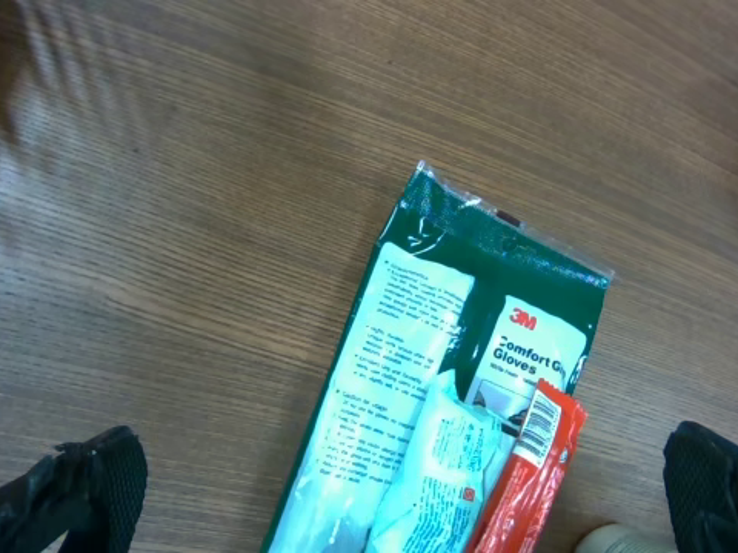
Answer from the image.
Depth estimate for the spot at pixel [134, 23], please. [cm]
24.7 centimetres
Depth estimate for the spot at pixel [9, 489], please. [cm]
7.2 centimetres
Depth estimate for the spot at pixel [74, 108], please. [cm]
23.6 centimetres
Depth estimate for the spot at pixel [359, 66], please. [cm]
27.4 centimetres
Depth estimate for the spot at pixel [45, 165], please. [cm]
22.9 centimetres
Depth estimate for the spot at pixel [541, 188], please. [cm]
29.6 centimetres
